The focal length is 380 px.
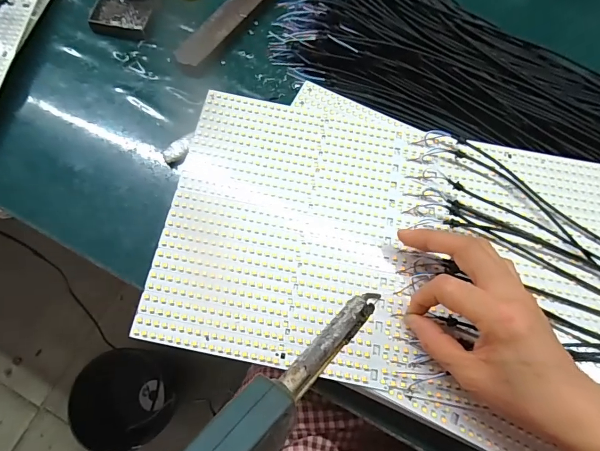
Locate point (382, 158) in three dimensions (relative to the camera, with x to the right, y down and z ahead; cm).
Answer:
(7.6, -6.3, 35.7)

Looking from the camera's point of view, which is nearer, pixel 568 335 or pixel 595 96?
pixel 568 335

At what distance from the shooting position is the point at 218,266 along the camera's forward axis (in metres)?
0.311

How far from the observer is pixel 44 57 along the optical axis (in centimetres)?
41.5

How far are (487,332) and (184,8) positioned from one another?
0.469 meters

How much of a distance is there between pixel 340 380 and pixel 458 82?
0.322 m

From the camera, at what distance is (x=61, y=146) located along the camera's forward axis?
378 millimetres

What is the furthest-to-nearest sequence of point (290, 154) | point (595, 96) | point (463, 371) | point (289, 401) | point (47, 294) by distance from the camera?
point (47, 294) → point (595, 96) → point (290, 154) → point (463, 371) → point (289, 401)

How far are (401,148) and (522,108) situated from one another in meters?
0.146

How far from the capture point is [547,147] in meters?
0.402

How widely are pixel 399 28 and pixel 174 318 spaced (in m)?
0.365

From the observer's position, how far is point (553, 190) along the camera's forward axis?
0.360m

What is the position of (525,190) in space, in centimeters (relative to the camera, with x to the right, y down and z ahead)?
(20.3, -3.2, 35.0)

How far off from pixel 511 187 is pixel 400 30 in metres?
0.199

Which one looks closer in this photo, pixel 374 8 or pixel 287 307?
pixel 287 307

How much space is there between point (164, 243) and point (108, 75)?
235 mm

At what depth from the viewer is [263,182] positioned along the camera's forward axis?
1.108 feet

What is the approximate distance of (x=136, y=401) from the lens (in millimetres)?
883

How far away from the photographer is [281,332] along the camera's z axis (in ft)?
0.979

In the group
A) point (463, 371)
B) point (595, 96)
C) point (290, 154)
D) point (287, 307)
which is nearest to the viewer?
point (463, 371)

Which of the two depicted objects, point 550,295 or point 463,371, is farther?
point 550,295

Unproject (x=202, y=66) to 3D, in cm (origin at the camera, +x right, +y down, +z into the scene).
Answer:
(-11.2, -18.1, 42.4)

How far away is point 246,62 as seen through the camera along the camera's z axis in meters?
0.432
